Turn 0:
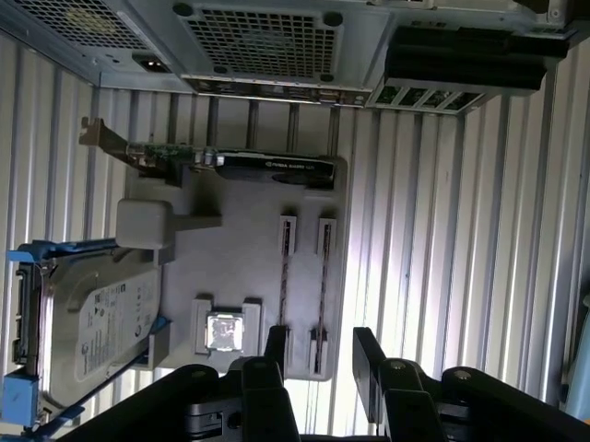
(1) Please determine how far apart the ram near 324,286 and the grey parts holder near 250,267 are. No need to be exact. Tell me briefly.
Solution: Close to 7 centimeters.
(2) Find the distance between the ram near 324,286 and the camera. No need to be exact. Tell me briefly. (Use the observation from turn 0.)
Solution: The depth is 34 centimeters.
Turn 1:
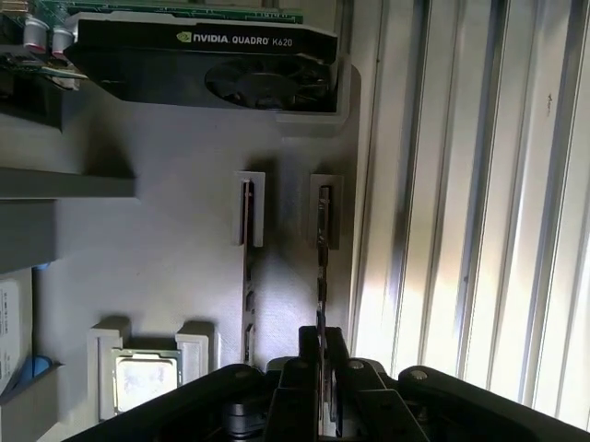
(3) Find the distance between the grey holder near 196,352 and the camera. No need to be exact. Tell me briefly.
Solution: The grey holder near 196,352 sits about 19 centimeters away.
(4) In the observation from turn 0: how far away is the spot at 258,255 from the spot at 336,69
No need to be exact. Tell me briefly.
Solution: Roughly 18 centimeters.
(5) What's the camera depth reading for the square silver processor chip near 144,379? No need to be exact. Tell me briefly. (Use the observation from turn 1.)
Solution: Roughly 19 centimeters from the viewpoint.
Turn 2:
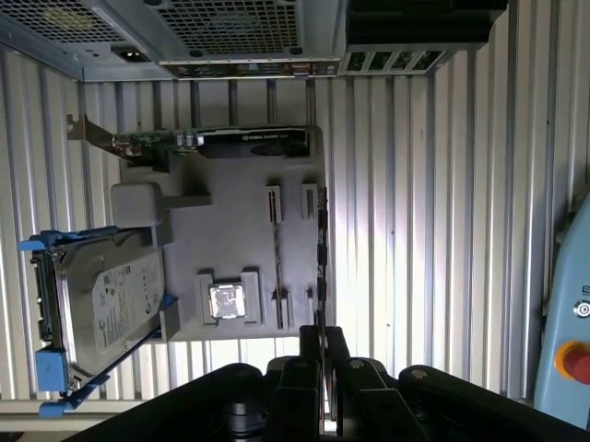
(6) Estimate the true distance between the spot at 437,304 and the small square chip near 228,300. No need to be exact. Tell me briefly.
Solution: Approximately 22 centimeters.
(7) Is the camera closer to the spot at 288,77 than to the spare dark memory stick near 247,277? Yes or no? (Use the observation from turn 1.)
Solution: Yes
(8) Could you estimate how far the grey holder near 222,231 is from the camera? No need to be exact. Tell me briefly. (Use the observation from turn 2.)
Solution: I'd estimate 37 centimeters.
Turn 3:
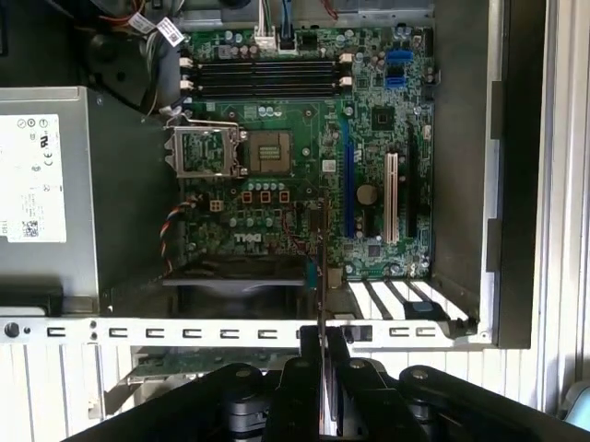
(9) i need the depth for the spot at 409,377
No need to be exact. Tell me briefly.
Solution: Approximately 11 centimeters.
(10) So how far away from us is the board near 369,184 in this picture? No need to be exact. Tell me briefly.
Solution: Looks like 36 centimeters.
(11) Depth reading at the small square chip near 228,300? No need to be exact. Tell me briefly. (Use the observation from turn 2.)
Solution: It's about 37 centimeters away.
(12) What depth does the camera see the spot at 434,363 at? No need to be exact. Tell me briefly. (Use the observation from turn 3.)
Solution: Looks like 38 centimeters.
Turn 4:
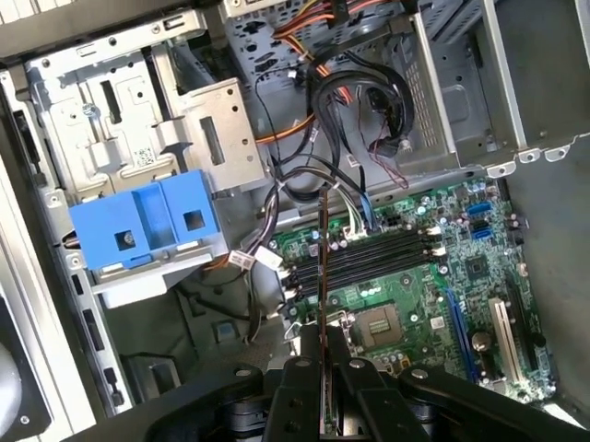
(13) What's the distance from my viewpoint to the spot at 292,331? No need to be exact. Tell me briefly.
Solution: Its depth is about 36 centimeters.
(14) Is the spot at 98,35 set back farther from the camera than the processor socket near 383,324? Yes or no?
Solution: No
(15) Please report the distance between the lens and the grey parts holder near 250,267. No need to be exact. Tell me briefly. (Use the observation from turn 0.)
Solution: The grey parts holder near 250,267 sits about 35 centimeters away.
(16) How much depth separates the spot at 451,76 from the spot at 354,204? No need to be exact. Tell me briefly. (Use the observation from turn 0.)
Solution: Estimated 14 centimeters.
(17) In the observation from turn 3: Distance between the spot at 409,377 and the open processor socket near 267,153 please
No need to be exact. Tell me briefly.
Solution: Looks like 28 centimeters.
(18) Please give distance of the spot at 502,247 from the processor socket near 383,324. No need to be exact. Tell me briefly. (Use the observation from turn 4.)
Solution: Roughly 14 centimeters in a straight line.
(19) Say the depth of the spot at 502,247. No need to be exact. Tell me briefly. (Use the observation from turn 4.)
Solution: Somewhere near 36 centimeters.
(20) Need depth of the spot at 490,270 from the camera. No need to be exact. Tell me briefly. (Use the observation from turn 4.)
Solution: Its depth is about 36 centimeters.
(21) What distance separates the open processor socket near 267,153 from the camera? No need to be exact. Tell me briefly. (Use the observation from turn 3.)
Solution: It's roughly 36 centimeters from the lens.
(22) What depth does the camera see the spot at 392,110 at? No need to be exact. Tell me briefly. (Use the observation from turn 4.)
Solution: The camera is 30 centimeters from the spot at 392,110.
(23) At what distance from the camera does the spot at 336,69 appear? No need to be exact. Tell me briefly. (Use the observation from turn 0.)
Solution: Close to 26 centimeters.
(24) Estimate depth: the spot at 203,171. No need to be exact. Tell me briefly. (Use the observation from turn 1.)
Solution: The spot at 203,171 sits about 19 centimeters away.
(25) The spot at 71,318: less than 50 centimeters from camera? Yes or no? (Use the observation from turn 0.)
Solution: Yes
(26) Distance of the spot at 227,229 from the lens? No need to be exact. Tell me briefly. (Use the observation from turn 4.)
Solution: Its depth is about 23 centimeters.
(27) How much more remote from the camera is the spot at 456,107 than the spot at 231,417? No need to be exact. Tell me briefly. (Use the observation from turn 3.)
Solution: Depth difference is 19 centimeters.
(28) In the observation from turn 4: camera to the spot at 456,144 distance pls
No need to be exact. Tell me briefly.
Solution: 36 centimeters, roughly.
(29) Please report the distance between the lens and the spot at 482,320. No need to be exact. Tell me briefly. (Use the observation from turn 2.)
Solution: Around 38 centimeters.
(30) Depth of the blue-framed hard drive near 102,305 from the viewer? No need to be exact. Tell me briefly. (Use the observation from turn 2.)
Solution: Depth: 27 centimeters.
